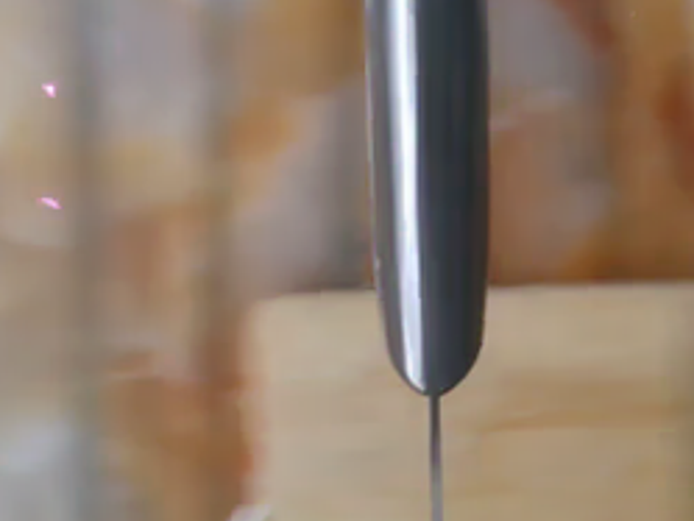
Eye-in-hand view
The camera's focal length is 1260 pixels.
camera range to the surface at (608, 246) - 37 cm.
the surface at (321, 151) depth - 39 cm.
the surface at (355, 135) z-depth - 39 cm.
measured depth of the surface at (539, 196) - 38 cm.
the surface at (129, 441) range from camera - 40 cm.
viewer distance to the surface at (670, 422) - 35 cm.
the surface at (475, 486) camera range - 36 cm.
